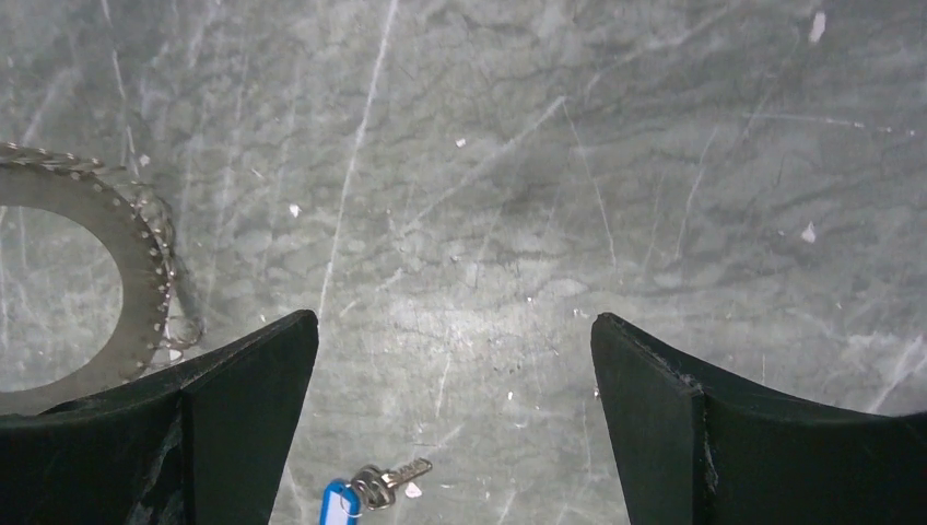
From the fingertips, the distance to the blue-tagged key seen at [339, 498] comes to 18.2 centimetres.
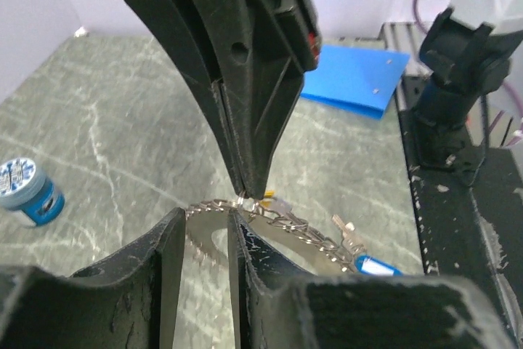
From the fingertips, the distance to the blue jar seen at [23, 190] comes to 31.1 centimetres.
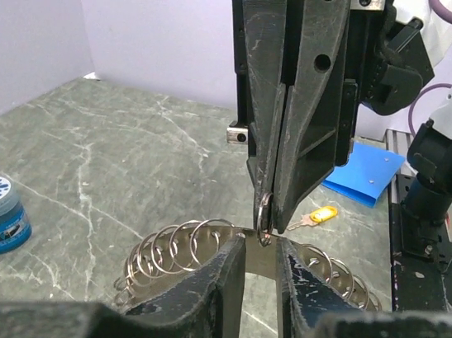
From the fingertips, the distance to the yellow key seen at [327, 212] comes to 39.7 centimetres.
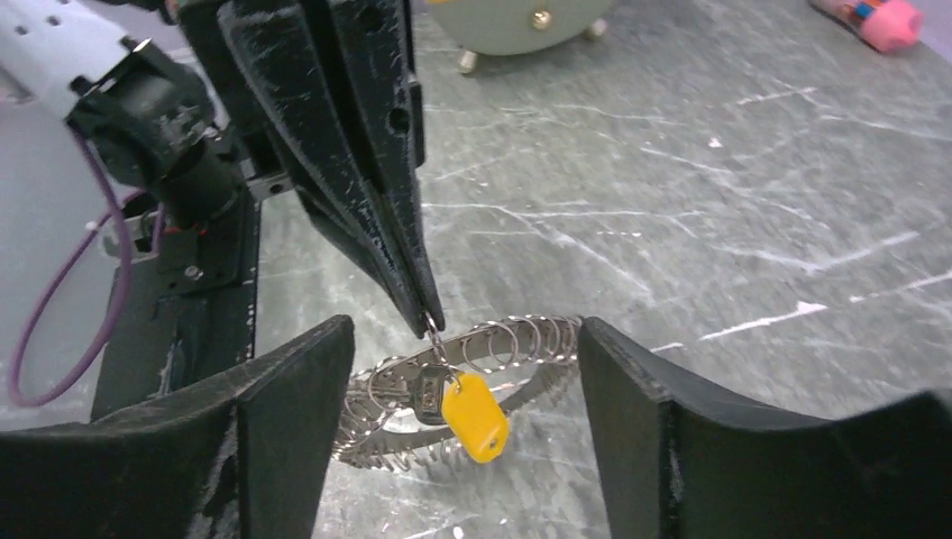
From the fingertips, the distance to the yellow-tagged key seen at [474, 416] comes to 5.7 centimetres.
